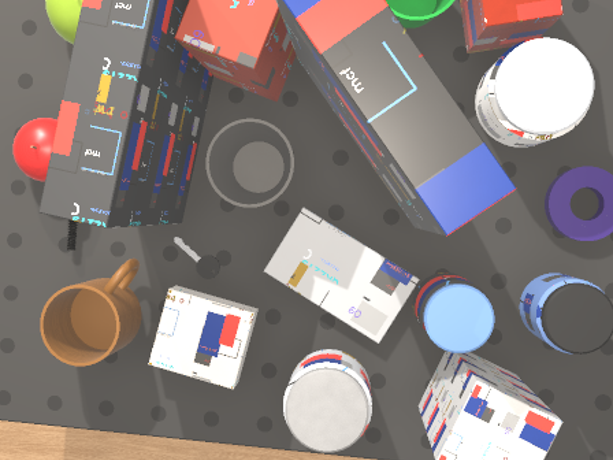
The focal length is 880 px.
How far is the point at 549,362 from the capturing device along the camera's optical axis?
2.874ft

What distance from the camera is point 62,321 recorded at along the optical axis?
0.871 metres

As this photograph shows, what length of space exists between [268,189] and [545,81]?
0.285 m

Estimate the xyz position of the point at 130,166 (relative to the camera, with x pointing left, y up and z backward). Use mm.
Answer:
(131, 47, -648)

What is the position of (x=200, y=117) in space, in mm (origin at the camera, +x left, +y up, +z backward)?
(105, 112, -866)

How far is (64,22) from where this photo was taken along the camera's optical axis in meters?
0.825

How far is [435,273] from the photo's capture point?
88.0cm

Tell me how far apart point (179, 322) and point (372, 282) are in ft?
0.633

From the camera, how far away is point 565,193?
0.853 meters

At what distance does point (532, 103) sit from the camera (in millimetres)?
759

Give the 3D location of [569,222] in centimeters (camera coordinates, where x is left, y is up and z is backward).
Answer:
(-25.2, 0.7, -85.3)

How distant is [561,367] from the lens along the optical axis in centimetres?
87.5

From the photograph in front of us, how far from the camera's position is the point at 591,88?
0.756 metres

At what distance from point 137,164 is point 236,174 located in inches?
8.91

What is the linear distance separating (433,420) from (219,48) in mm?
368

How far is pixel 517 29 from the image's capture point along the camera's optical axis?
2.563ft
